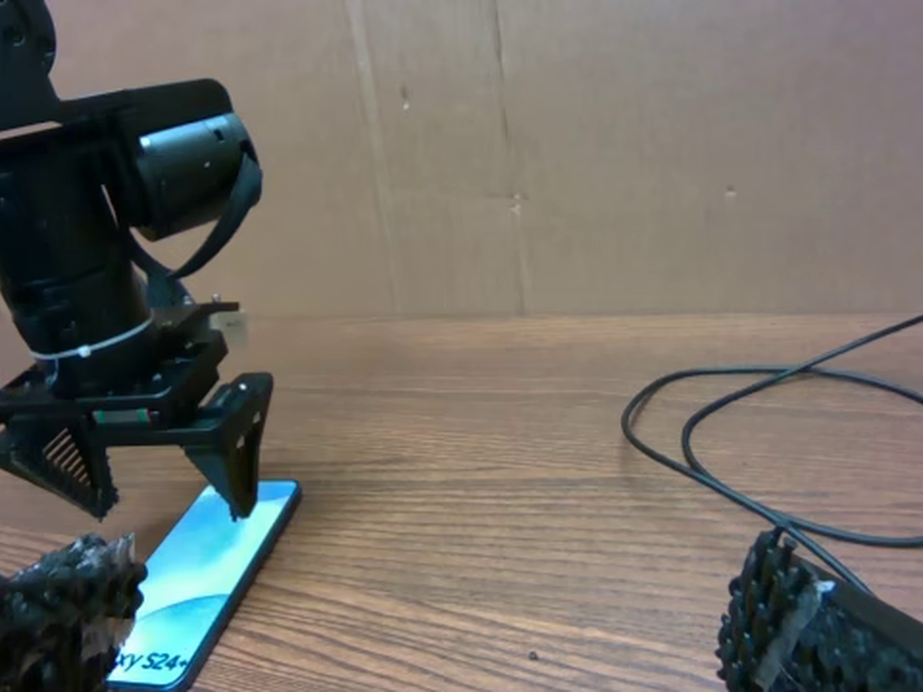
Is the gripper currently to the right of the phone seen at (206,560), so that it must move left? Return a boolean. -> True
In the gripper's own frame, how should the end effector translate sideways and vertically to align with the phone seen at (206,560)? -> Left 5.6 in and down 8.1 in
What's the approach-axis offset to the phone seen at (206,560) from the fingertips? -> 8.4 in
